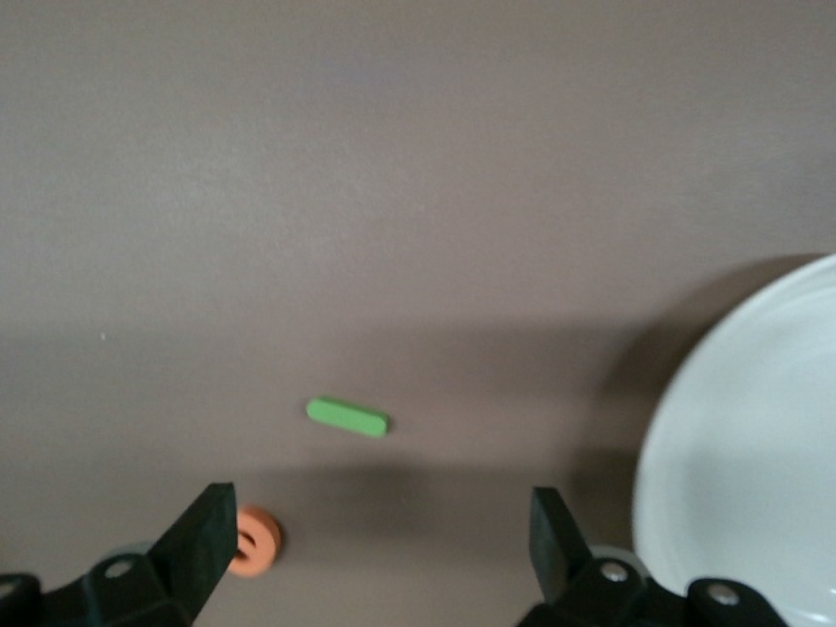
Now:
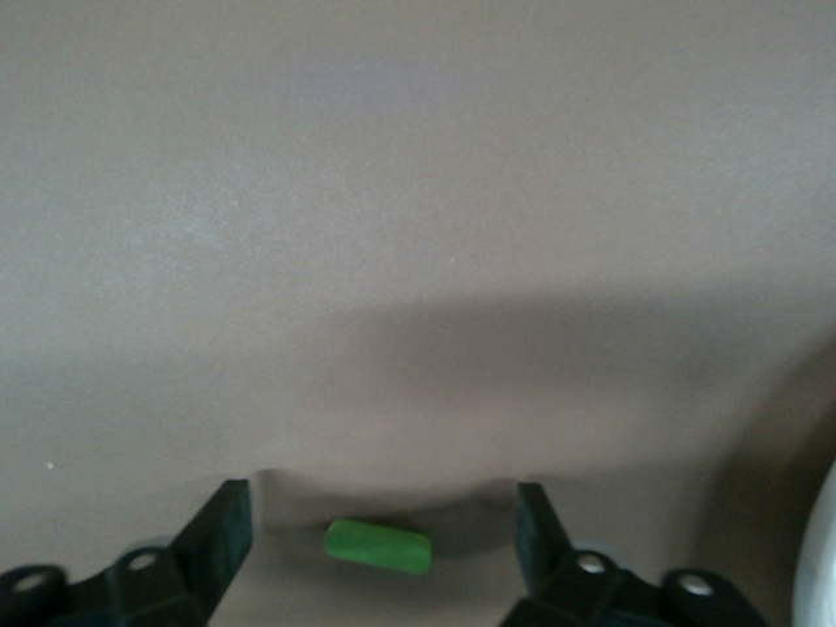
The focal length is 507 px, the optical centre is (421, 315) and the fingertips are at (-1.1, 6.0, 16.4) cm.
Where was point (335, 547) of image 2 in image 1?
[315, 413]
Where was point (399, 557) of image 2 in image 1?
[361, 422]
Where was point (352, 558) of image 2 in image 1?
[327, 421]
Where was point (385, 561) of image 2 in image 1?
[352, 425]
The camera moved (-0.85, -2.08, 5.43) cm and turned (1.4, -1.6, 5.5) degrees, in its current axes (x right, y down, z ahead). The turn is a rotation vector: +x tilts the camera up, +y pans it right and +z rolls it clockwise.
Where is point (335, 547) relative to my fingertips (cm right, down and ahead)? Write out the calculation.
Match in image 1: (315, 413)
Lens distortion: small
Without the rotation = (315, 413) rotated by (-1.4, 1.6, -5.5) degrees = (340, 434)
Shift in y = 434 − 547 = -113 px
Pixels from centre = 434 − 315 = 119 px
Depth = (focal length × move down − pixels from centre × move ahead) / shift = (507 × (-2.08) − 119 × 5.43) / (-113) = (-1054.56 − 646.17) / (-113) = -1700.73 / (-113) = 15.1 cm
Right of the camera = (x − centre x) × depth / focal length = (335 − 421) × 15.1 / 507 = -2.6 cm
Down from the camera = (y − centre y) × depth / focal length = (547 − 315) × 15.1 / 507 = 6.9 cm
Offset = (right, down, depth) − fingertips = (-2.6, 6.9, 15.1) − (-1.1, 6.0, 16.4) = (-1.5, 0.9, -1.3) cm
Would closing now pinch that exact spot? yes
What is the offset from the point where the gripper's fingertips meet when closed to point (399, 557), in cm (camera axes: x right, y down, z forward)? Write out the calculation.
Match in image 1: (361, 422)
Lens distortion: small
Without the rotation = (361, 422) rotated by (-1.4, 1.6, -5.5) degrees = (386, 439)
Shift in y = 439 − 557 = -118 px
Pixels from centre = 439 − 315 = 124 px
Depth = (focal length × move down − pixels from centre × move ahead) / shift = (507 × (-2.08) − 124 × 5.43) / (-118) = (-1054.56 − 673.32) / (-118) = -1727.88 / (-118) = 14.6 cm
Right of the camera = (x − centre x) × depth / focal length = (399 − 421) × 14.6 / 507 = -0.6 cm
Down from the camera = (y − centre y) × depth / focal length = (557 − 315) × 14.6 / 507 = 7.0 cm
Offset = (right, down, depth) − fingertips = (-0.6, 7.0, 14.6) − (-1.1, 6.0, 16.4) = (0.5, 1.0, -1.8) cm
Would closing now pinch that exact spot? yes
